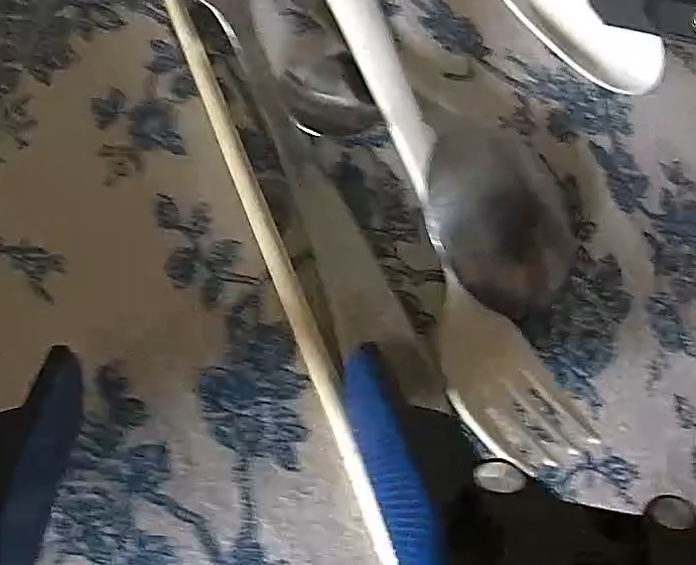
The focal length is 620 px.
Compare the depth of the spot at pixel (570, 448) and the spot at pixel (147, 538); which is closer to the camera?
The spot at pixel (570, 448) and the spot at pixel (147, 538) differ in depth, and the closer of them is the spot at pixel (147, 538).
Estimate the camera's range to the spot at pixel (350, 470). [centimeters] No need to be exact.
From where the picture was taken, the spot at pixel (350, 470) is about 13 cm away.
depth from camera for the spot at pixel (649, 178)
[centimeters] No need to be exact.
The range from the camera to the spot at pixel (649, 178) is 17 cm.
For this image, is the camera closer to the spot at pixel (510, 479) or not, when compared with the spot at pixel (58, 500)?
Yes.
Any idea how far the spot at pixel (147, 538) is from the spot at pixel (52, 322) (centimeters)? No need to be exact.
The spot at pixel (147, 538) and the spot at pixel (52, 322) are 5 cm apart.
